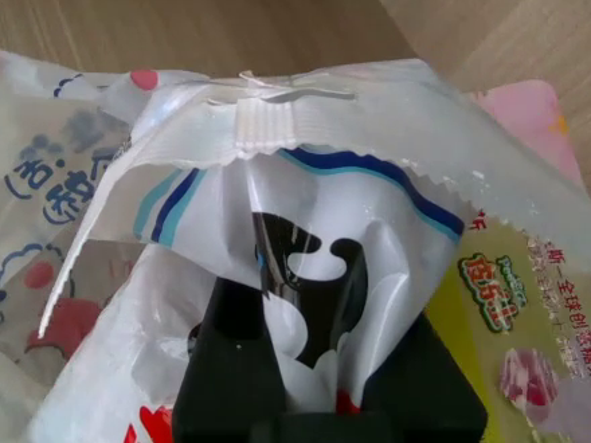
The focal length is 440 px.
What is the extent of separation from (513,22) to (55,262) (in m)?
0.425

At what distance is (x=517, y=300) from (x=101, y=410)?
14.4 cm

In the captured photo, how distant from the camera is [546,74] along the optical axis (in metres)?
0.399

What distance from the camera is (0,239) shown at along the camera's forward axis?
8.84 inches

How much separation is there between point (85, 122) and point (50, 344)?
0.419ft

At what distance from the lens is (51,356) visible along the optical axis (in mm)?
237

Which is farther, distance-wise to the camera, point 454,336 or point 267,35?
point 267,35

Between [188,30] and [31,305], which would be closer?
[31,305]

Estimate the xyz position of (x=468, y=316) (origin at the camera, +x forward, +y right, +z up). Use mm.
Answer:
(163, 61, -34)

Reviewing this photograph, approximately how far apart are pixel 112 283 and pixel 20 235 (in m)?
0.060

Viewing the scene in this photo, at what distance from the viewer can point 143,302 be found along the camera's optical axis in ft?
0.342

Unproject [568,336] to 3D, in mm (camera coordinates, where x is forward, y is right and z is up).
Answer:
(165, 97, -41)

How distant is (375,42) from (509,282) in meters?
0.381

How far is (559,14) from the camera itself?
0.380m

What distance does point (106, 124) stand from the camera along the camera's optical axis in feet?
0.749

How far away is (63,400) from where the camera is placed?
0.382ft

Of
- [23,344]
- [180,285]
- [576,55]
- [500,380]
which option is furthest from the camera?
[576,55]

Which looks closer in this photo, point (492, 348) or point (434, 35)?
point (492, 348)

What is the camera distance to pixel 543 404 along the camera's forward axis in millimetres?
155

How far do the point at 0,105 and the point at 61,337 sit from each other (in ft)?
0.433

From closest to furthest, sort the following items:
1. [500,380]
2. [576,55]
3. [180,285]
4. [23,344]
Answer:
[180,285]
[500,380]
[23,344]
[576,55]

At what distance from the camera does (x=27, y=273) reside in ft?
0.798

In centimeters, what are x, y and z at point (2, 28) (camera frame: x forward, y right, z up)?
(32.5, -23.0, 15.2)
